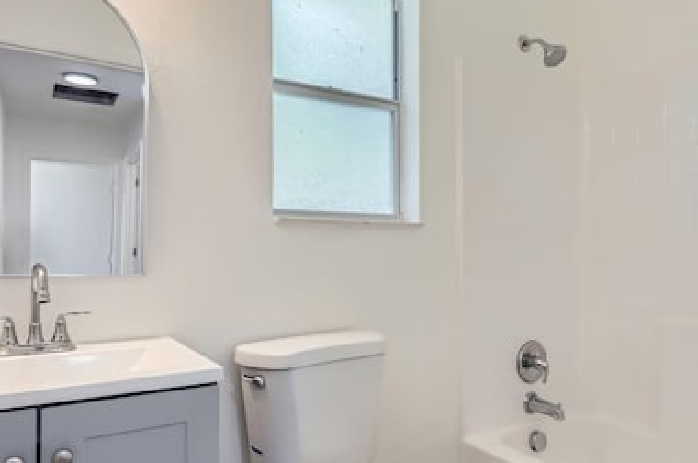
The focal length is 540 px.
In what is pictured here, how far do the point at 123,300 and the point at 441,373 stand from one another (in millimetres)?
1129

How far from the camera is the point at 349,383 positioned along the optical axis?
1539 mm

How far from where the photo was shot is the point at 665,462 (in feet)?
6.35

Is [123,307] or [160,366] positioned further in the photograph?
[123,307]

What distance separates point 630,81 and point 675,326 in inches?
39.3

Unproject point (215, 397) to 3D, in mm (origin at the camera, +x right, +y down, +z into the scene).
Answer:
(-267, 337, 1091)

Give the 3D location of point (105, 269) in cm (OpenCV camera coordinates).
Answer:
(-64, 10, 145)

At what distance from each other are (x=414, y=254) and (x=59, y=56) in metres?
1.21

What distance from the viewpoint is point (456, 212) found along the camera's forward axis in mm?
2028

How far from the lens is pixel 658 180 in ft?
6.82

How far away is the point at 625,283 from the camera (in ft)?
7.14

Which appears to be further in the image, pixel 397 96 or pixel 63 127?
pixel 397 96

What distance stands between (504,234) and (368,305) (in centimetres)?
67

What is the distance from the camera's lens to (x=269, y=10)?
1.68 metres

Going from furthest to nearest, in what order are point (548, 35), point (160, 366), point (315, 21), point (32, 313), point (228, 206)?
point (548, 35), point (315, 21), point (228, 206), point (32, 313), point (160, 366)

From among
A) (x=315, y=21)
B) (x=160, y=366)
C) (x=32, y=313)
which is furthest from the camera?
(x=315, y=21)

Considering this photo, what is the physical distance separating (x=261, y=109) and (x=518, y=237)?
1144mm

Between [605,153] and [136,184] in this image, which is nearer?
[136,184]

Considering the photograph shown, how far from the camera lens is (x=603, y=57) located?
2306 millimetres

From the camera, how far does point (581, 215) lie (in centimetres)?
236

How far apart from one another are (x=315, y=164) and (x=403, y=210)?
368 mm

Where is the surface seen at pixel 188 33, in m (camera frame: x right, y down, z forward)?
(-0.45, -0.55, 1.57)

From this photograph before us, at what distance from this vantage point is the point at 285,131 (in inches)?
73.6
